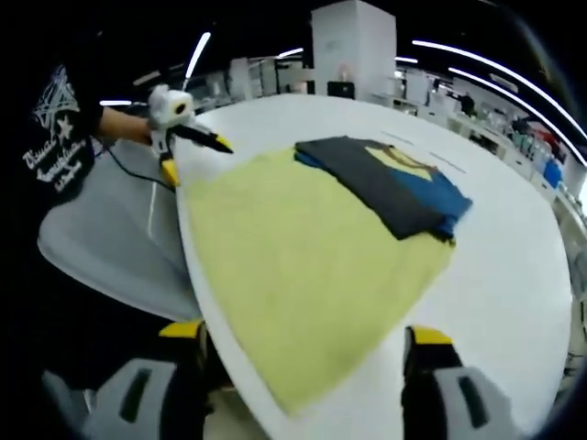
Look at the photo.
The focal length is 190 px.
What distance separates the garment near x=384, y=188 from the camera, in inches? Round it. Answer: 10 inches
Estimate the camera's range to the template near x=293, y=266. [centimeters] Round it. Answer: 18 centimeters
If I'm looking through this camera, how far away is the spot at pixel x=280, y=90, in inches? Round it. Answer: 183 inches
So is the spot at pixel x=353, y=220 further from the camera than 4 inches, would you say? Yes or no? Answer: yes
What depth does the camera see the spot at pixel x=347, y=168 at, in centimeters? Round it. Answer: 31 centimeters
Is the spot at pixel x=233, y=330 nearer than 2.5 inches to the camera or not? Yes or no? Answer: no
